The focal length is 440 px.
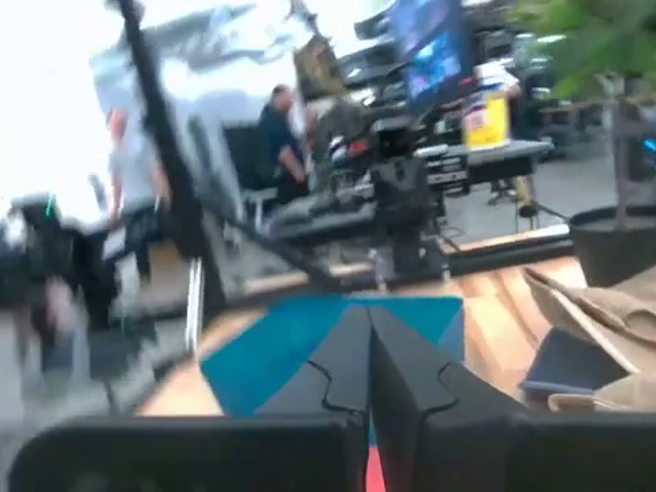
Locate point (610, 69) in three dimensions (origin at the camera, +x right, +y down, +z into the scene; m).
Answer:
(0.276, -0.173, 0.429)

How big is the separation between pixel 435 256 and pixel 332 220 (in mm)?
454

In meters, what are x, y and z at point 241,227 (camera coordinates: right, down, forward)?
(-0.154, -0.032, 0.782)

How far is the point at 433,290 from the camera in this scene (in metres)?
0.72

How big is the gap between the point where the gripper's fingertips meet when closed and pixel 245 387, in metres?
0.38

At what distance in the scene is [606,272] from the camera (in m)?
0.53

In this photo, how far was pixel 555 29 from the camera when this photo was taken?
47.0cm

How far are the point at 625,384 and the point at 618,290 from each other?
210 millimetres

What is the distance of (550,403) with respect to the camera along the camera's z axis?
259 millimetres

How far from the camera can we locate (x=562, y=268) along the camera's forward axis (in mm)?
680

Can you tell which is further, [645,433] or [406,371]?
[406,371]

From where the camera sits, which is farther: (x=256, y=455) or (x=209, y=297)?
(x=209, y=297)

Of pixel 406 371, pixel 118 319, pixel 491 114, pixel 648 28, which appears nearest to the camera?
pixel 406 371

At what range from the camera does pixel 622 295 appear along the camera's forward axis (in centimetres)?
43.5

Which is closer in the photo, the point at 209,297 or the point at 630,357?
the point at 630,357

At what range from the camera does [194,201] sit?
30.92 inches

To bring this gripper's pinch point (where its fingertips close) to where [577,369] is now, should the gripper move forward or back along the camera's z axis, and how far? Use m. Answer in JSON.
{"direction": "forward", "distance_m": 0.257}

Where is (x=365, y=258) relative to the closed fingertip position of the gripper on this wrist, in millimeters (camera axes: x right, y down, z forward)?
(71, 9, 851)

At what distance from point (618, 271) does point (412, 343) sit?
0.55 meters

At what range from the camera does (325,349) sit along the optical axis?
0.254 ft

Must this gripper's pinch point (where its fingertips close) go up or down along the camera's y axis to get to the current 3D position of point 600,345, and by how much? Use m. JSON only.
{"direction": "down", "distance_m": 0.060}

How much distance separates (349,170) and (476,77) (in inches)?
24.08

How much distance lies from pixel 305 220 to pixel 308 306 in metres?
0.62

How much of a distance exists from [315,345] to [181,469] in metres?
0.58

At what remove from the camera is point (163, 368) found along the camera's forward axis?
25.93 inches

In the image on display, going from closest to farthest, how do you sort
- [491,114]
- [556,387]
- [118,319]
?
[556,387], [118,319], [491,114]

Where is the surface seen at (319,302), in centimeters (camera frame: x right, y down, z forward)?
(-1.2, 7.6, 59.1)
